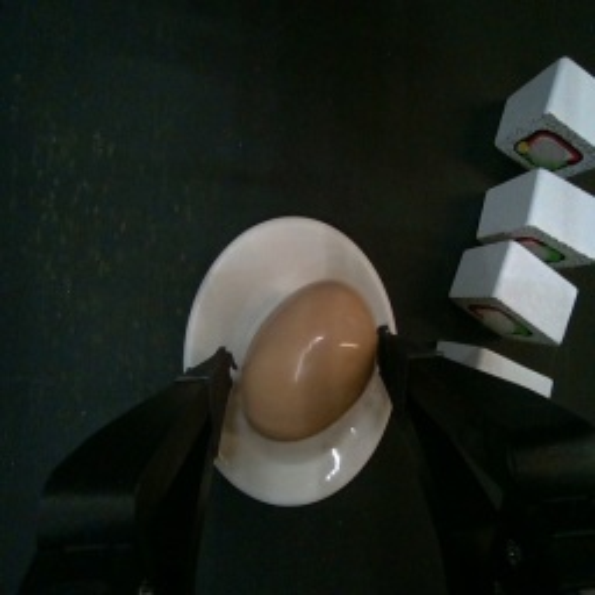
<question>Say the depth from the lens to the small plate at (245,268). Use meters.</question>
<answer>0.173 meters</answer>
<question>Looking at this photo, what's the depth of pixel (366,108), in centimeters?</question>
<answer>19.8 centimeters</answer>
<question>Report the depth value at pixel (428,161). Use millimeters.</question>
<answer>203 millimeters</answer>
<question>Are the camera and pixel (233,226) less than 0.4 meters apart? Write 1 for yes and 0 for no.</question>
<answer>1</answer>
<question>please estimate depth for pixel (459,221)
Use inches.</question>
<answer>8.1 inches</answer>
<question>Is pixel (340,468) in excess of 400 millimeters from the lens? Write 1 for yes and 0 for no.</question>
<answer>0</answer>
